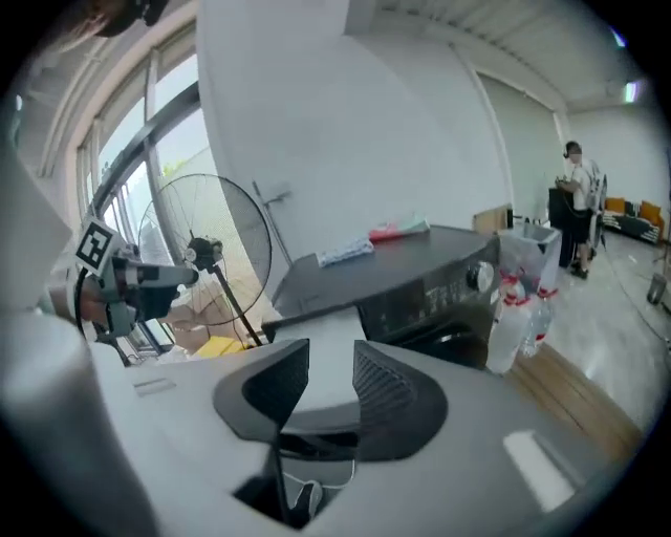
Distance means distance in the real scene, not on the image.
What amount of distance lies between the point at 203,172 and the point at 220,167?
0.523 m

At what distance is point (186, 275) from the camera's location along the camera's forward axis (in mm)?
170

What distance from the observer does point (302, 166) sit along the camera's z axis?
2.850ft

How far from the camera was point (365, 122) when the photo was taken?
0.800 meters

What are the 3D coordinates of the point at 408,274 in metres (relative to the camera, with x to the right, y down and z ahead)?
(0.152, 0.023, 0.298)

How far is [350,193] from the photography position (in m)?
0.933

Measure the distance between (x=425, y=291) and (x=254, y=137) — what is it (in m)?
1.193

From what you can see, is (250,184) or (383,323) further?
(250,184)

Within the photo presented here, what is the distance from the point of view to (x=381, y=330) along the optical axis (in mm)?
290

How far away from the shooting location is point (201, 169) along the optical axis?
106.6 cm

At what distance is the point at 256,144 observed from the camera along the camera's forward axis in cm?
80.2

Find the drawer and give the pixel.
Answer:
[325, 341]

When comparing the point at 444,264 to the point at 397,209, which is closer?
the point at 444,264

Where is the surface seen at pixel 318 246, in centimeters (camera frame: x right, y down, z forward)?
(-9.1, -10.3, 101.4)

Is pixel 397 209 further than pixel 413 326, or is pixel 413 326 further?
pixel 397 209

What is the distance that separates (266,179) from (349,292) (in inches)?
36.04

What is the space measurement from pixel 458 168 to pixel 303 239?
1.278 m

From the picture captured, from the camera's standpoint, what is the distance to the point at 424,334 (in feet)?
0.982
